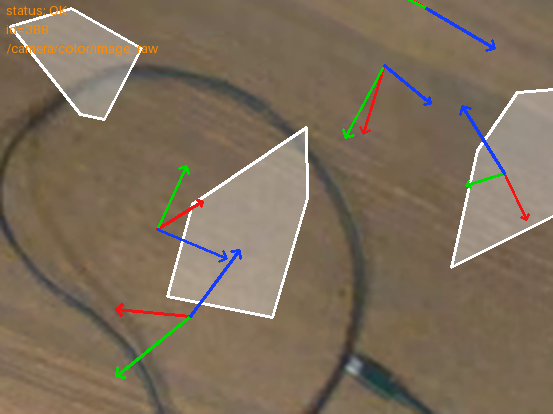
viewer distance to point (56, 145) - 51.9 cm
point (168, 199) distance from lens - 52.2 cm
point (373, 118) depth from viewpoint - 55.9 cm
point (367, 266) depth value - 53.3 cm
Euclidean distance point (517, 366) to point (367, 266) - 10.4 cm
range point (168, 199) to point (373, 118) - 13.1 cm
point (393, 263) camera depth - 53.6 cm
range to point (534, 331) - 54.0 cm
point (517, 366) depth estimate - 53.2 cm
